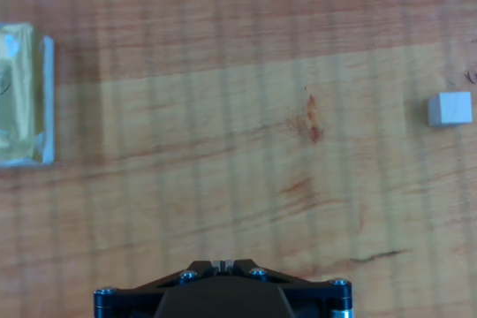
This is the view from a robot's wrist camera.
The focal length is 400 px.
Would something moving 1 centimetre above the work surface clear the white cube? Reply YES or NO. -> NO
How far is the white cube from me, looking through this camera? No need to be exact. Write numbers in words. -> thirty-nine centimetres
